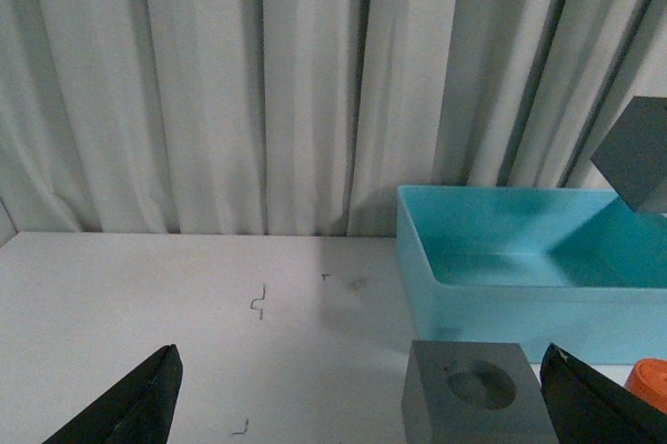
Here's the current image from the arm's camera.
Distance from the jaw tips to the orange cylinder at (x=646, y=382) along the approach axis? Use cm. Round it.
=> 16 centimeters.
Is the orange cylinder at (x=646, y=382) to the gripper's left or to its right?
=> Right.
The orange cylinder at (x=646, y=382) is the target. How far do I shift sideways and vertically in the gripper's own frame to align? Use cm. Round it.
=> 24 centimeters to the right, 18 centimeters down.
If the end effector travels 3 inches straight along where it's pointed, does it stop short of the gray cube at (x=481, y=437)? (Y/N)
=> Y.
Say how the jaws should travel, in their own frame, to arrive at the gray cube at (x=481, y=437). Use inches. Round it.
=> 4 inches to the right, 7 inches down, 4 inches forward.
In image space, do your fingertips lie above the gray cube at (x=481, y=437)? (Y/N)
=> Y.
